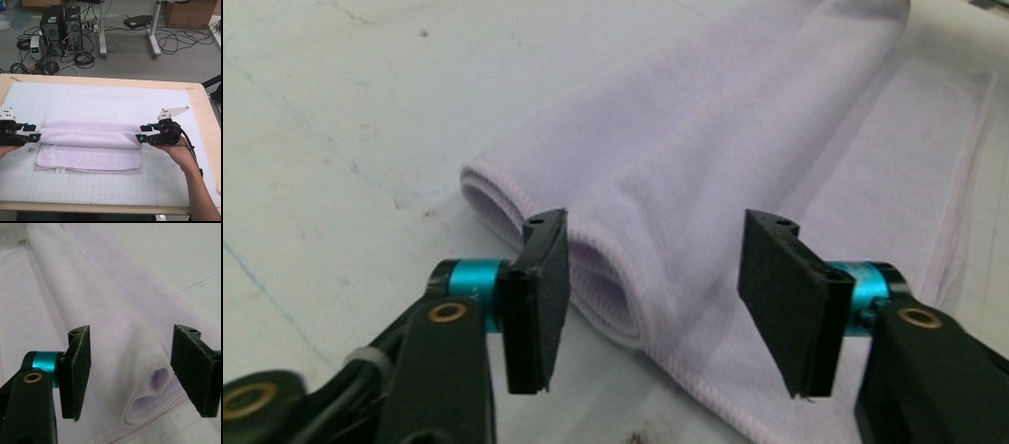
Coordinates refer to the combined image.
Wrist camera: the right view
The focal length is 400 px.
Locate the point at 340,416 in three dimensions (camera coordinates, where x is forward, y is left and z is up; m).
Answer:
(0.057, 0.039, -0.028)

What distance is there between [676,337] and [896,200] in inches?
6.71

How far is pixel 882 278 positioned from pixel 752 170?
0.413 feet

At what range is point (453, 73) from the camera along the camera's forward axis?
0.232 metres

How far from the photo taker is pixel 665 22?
312mm

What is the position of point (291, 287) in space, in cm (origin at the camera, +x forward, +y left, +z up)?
(14.5, 11.8, -2.4)

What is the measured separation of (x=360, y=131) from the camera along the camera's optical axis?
0.194m

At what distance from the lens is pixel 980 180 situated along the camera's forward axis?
10.15 inches

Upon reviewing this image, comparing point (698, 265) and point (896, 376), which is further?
point (698, 265)

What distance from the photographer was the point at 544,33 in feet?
0.898

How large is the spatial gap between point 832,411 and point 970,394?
0.380 ft

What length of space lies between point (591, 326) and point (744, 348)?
0.062m

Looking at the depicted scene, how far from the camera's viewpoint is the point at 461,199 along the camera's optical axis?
180mm

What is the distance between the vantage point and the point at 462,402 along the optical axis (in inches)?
2.04

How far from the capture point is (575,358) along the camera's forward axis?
147mm

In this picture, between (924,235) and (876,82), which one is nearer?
(924,235)

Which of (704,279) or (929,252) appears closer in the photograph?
(704,279)
